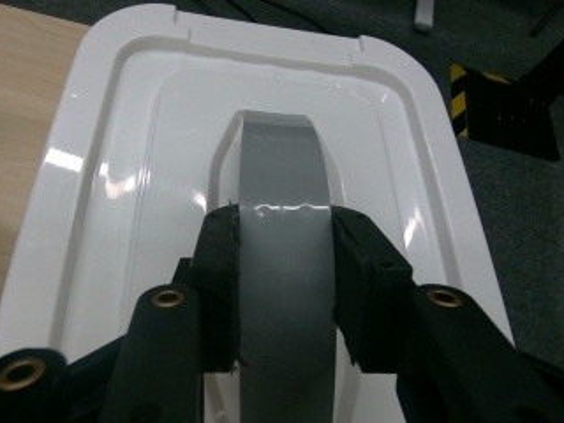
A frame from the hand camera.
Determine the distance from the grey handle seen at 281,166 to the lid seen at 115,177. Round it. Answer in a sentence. That's roughly 10 cm.
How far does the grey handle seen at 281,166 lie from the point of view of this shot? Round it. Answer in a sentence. The grey handle seen at 281,166 sits about 12 cm away.
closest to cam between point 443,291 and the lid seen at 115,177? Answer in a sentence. The closer one is point 443,291.
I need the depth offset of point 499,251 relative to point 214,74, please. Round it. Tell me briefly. by 87 cm
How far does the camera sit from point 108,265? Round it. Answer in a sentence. The camera is 16 cm from point 108,265.
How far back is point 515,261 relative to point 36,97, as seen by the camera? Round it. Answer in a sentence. That's about 78 cm.
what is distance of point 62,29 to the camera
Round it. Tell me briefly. 34 cm or so.
